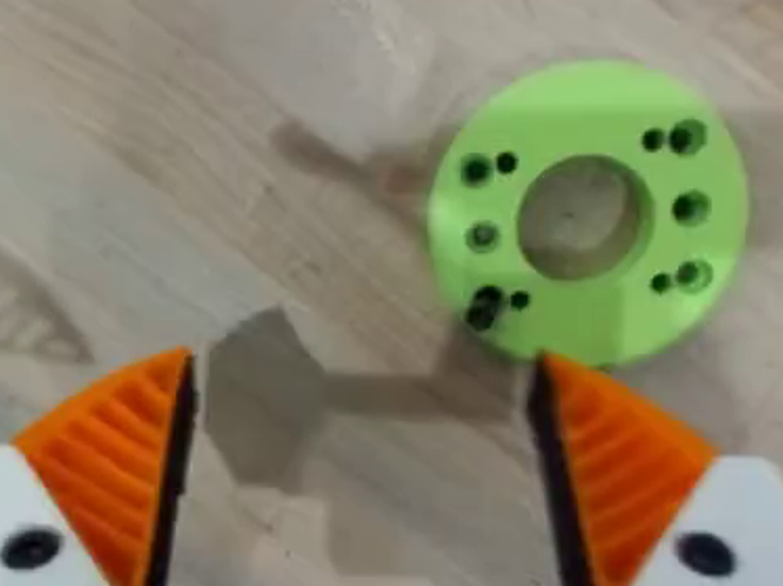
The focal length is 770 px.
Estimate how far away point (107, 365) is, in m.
0.27
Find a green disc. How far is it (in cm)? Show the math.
Location: (591, 109)
Opposite edges: (432, 194), (744, 228)
Size in pixels = sqrt((744 - 432)^2 + (228 - 194)^2) = 314 px
Real size ≈ 8.7 cm
Depth = focal length * real size / size in pixels = 770 * 8.7 / 314 = 21.3 cm
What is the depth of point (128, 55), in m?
0.25
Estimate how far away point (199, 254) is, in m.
0.26
